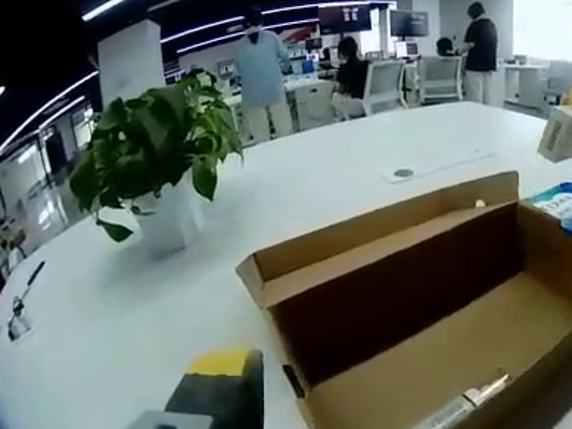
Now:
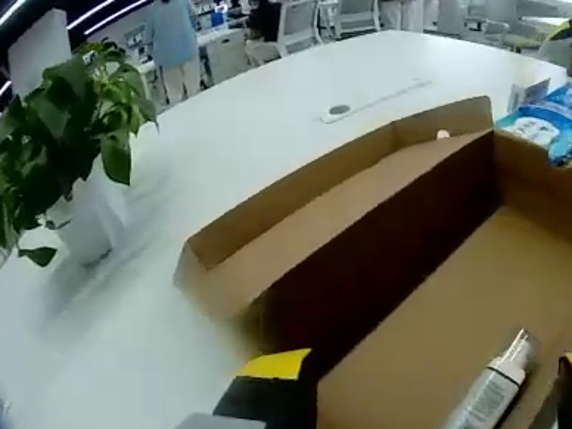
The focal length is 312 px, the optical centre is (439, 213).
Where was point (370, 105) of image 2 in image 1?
[432, 172]
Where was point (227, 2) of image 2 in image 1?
[319, 51]
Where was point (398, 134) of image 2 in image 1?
[445, 200]
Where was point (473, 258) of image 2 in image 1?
[484, 310]
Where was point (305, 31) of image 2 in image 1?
[391, 92]
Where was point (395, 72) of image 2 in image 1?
[461, 144]
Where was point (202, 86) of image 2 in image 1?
[288, 129]
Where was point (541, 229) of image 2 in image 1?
[553, 293]
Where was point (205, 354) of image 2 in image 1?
[244, 340]
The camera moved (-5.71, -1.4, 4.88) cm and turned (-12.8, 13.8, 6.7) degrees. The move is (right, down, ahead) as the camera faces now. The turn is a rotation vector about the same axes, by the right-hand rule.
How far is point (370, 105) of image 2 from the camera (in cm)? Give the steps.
In image 1: (432, 172)
Lens distortion: too large to triangulate
Depth by eye ≈ 54.2 cm
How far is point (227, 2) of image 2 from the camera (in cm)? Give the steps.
In image 1: (319, 51)
Lens distortion: too large to triangulate
Depth by eye ≈ 328.6 cm
